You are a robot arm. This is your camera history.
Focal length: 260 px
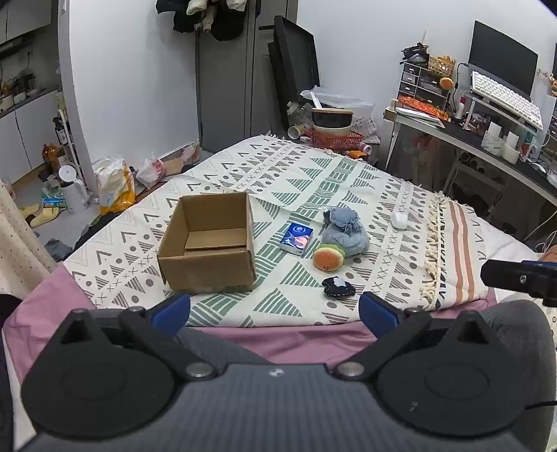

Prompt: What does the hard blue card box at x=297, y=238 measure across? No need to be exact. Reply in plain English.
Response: I'd say 0.06 meters.

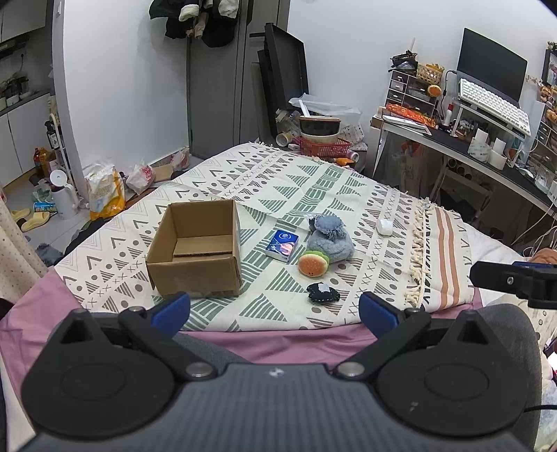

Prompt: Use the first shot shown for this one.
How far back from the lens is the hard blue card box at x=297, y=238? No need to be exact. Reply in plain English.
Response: Close to 0.55 meters.

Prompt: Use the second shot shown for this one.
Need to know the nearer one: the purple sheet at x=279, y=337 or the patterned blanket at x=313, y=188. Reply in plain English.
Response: The purple sheet is nearer the lens.

